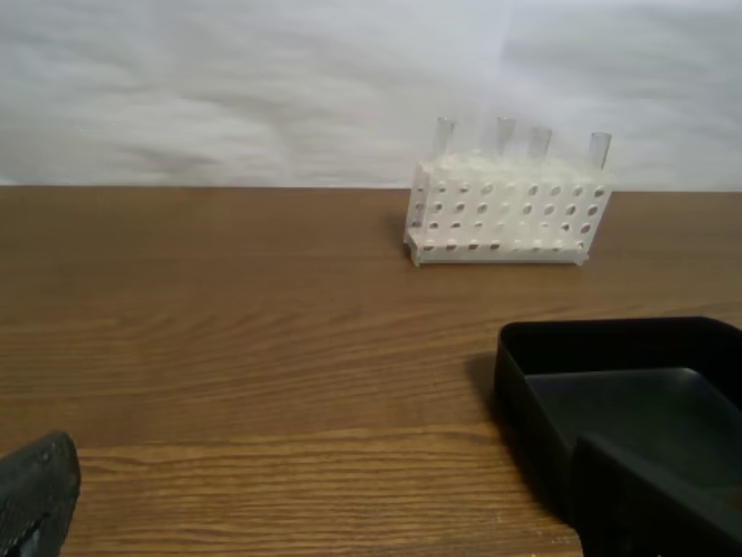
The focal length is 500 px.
how much further forward from the fingertips to the black rectangular plastic tray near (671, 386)
Measure in cm. -> About 21.9 cm.
How far across, left or right, is the black rectangular plastic tray from the jaws? Measure in cm. -> Right: 24.4 cm.
